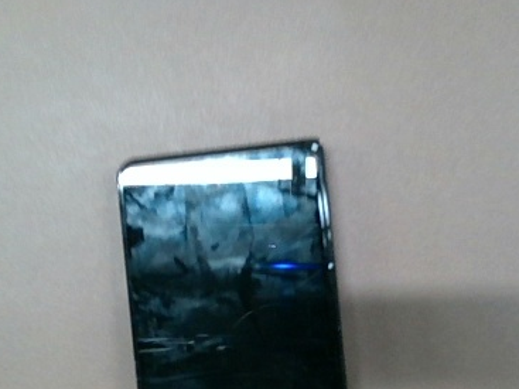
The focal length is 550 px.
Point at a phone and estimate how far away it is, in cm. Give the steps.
Location: (228, 241)
Edge pixels: (138, 376), (343, 355)
Span in pixels = sqrt((343 - 138)^2 + (376 - 355)^2) = 206 px
Actual span ≈ 7.4 cm
Depth = focal length * actual span / span in pixels = 550 * 7.4 / 206 = 19.8 cm
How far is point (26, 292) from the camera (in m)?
0.207
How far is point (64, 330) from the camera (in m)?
0.206
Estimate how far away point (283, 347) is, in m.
0.192
